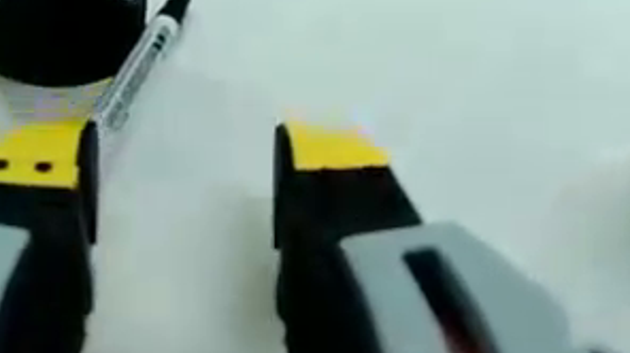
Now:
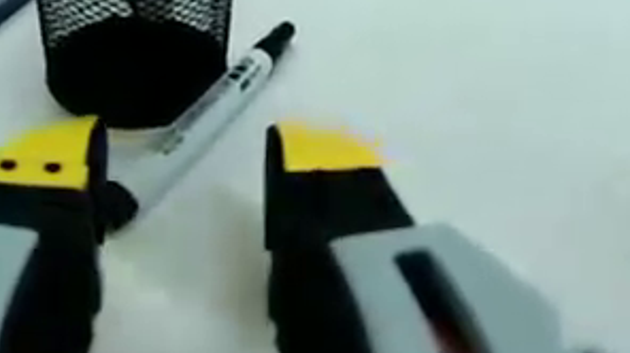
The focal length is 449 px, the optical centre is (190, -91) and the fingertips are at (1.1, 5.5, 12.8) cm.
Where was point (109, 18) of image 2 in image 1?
out of view
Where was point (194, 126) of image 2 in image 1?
[117, 92]
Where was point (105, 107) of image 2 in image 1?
[32, 69]
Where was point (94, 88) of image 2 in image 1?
[23, 51]
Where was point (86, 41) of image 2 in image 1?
[16, 6]
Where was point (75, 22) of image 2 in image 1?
out of view
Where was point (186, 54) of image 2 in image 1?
[106, 21]
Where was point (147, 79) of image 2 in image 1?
[70, 43]
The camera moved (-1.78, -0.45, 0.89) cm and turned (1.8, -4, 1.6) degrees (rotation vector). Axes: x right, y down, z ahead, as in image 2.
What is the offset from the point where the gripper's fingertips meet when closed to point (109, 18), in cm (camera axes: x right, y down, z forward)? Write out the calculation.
Same point in image 1: out of view, so can't triangulate
Depth by eye ~ 14.1 cm
Right of the camera = (x - centre x) * depth / focal length = (109 - 190) * 14.1 / 449 = -2.5 cm
Down from the camera = (y - centre y) * depth / focal length = (18 - (-91)) * 14.1 / 449 = 3.4 cm
Offset = (right, down, depth) - fingertips = (-2.5, 3.4, 14.1) - (1.1, 5.5, 12.8) = (-3.6, -2.1, 1.3) cm
Between the fingers? no
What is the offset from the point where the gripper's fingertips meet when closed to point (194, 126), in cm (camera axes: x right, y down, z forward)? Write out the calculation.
Same point in image 1: (117, 92)
Lens distortion: too large to triangulate
Depth by eye ~ 14.0 cm
Right of the camera ~ 0.1 cm
Down from the camera ~ 7.4 cm
Offset = (right, down, depth) - fingertips = (0.1, 7.4, 14.0) - (1.1, 5.5, 12.8) = (-1.0, 1.9, 1.2) cm
Between the fingers? no
